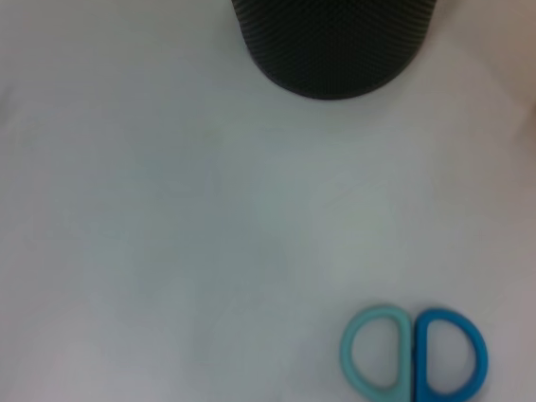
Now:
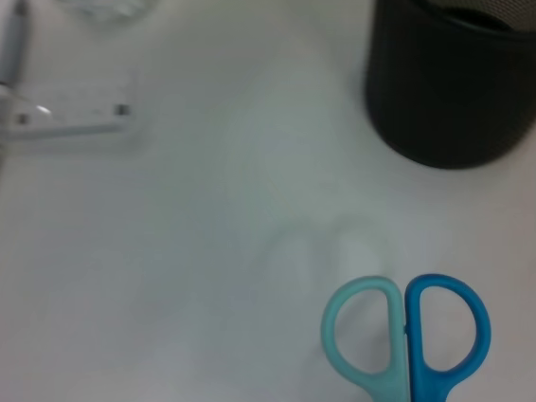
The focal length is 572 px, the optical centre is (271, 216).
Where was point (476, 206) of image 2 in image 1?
[369, 137]
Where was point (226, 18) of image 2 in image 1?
out of view
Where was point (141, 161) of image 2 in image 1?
[5, 132]
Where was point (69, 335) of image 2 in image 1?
out of view
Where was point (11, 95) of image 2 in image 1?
out of view
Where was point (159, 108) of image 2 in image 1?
[18, 70]
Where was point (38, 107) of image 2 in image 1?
out of view
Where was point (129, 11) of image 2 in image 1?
out of view
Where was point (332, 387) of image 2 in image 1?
[232, 350]
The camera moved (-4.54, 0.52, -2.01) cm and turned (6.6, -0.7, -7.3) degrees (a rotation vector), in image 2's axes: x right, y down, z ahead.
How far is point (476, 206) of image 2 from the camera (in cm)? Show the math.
Match in image 1: (369, 137)
Lens distortion: small
Without the rotation = (369, 137) rotated by (-6.6, 0.7, 7.3) degrees = (380, 217)
Parallax in x = 380 - 476 = -96 px
Pixels from centre = 380 - 271 = 109 px
Depth = (focal length * move right - pixels from centre * move ahead) / parallax = (572 * (-4.54) - 109 * (-2.01)) / (-96) = (-2596.88 - (-219.09)) / (-96) = -2377.79 / (-96) = 24.8 cm
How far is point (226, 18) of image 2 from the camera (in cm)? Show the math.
Match in image 1: out of view, so can't triangulate
Depth ≈ 29.2 cm
